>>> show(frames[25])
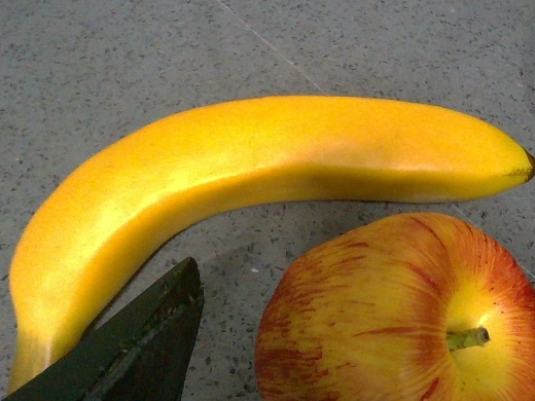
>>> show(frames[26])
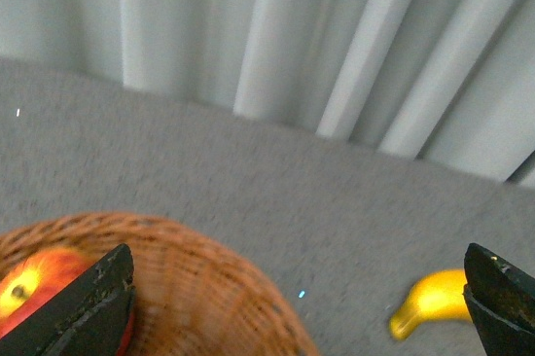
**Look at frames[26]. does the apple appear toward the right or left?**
Left.

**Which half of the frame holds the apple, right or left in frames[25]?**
Right.

